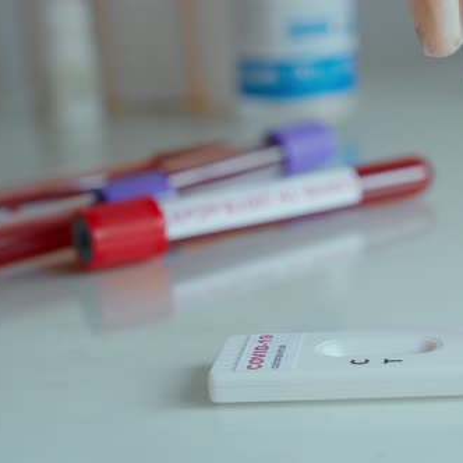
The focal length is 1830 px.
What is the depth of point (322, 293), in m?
0.41
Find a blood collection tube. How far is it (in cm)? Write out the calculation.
Location: (234, 209)
Edges: (76, 240), (430, 170)
Apparent span = √((430 − 76)² + (240 − 170)²) = 361 px
Real span ≈ 8.5 cm
Distance = focal length × real span / apparent span = 1830 × 8.5 / 361 = 43.1 cm
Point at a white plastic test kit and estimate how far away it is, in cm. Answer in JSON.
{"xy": [405, 366], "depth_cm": 33.5}
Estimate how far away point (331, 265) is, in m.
0.43
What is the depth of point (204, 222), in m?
0.43
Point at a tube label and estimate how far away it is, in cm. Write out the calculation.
Location: (261, 202)
Edges: (165, 221), (360, 184)
Apparent span = √((360 − 165)² + (221 − 184)²) = 198 px
Real span ≈ 4.8 cm
Distance = focal length × real span / apparent span = 1830 × 4.8 / 198 = 44.4 cm
